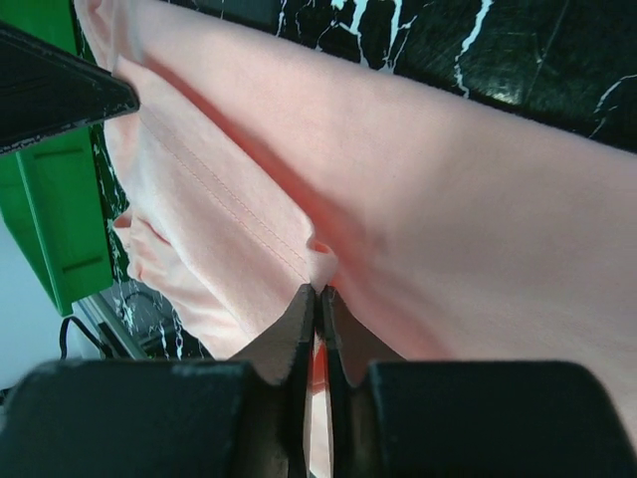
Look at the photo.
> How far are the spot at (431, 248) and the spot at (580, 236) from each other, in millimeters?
45 mm
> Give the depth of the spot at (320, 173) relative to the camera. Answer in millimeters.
158 mm
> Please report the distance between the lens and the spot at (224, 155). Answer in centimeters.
18.0 cm
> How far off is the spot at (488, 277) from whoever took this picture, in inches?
5.0 in
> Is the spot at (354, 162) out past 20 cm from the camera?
no
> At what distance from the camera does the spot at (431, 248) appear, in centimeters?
13.6 cm
